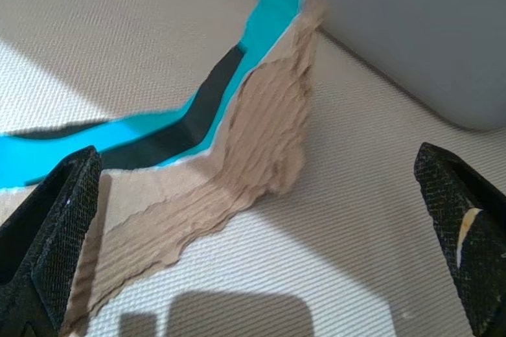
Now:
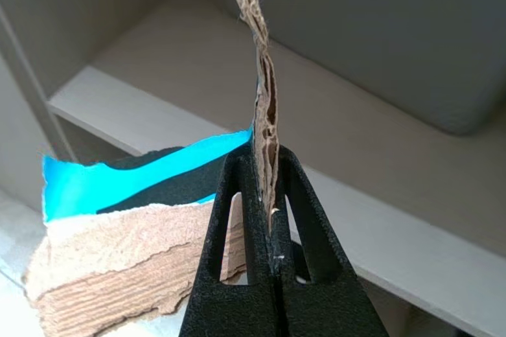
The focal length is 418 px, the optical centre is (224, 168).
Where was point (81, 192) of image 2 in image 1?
moved
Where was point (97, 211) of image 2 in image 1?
moved
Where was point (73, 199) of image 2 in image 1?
moved
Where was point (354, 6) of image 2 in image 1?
out of view
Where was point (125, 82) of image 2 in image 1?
out of view
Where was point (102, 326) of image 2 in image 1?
moved
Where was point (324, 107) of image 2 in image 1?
[211, 8]
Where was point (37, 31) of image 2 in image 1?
out of view
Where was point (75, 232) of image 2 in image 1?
moved
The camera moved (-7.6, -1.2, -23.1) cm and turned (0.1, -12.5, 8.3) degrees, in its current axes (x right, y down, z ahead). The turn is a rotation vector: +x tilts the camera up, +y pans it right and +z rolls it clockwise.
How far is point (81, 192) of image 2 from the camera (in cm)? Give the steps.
In image 1: it moved, so can't triangulate
Estimated depth ≈ 14.9 cm
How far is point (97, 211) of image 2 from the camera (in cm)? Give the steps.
In image 1: it moved, so can't triangulate
Estimated depth ≈ 14.6 cm
